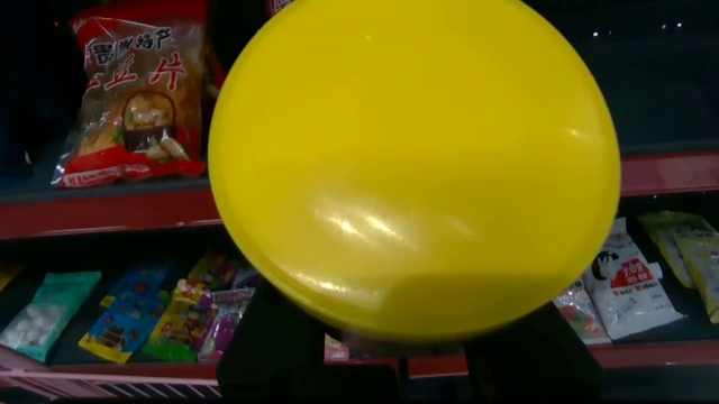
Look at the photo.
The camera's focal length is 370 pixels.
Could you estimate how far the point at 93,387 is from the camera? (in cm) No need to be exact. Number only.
45

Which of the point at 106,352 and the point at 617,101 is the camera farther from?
point at 106,352

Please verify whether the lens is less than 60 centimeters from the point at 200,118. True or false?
true

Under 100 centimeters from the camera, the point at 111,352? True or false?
true

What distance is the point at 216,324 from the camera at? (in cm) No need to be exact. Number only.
70

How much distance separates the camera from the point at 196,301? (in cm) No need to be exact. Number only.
75

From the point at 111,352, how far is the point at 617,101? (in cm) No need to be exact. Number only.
93

